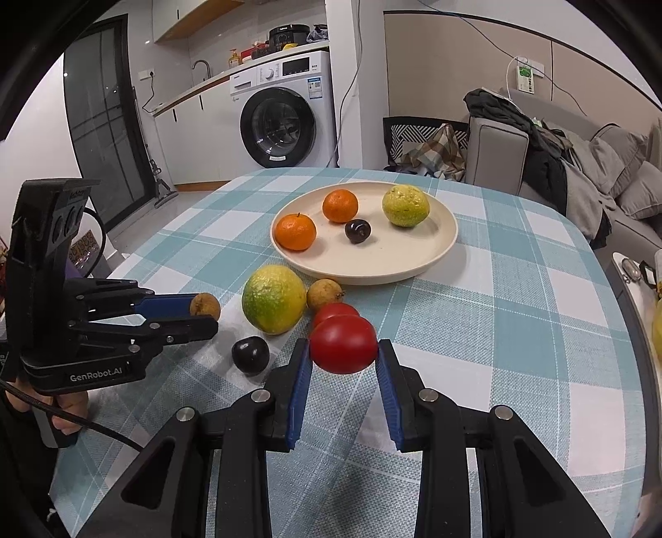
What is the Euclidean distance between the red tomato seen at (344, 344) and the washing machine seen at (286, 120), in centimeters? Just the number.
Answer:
153
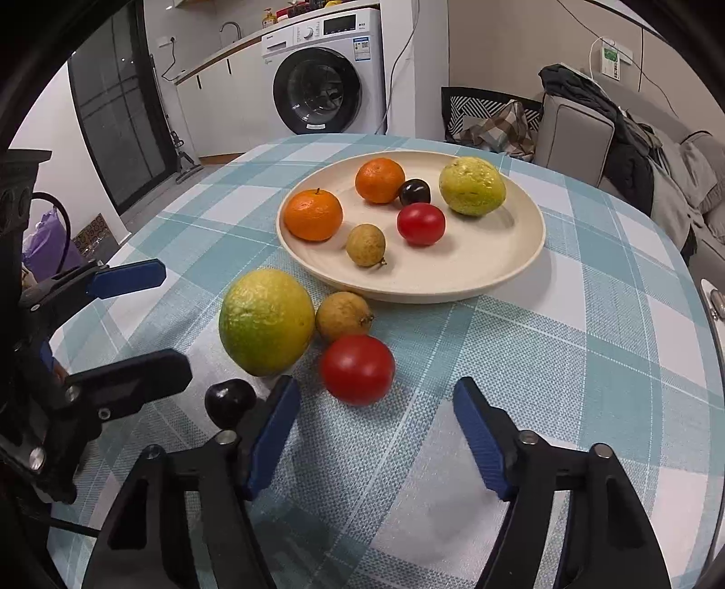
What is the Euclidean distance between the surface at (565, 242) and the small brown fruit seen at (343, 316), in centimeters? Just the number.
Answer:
21
